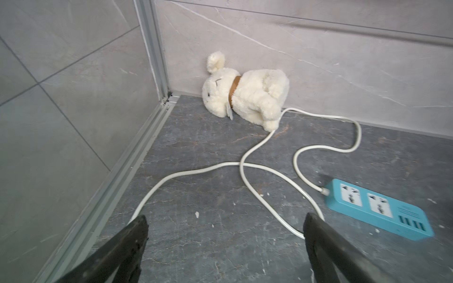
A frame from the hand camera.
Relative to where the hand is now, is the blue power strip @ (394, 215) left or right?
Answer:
right
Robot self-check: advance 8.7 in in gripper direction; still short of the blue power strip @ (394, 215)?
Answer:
no
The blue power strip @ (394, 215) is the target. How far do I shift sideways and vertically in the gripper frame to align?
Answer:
right: 12.0 in, then down: 6.4 in
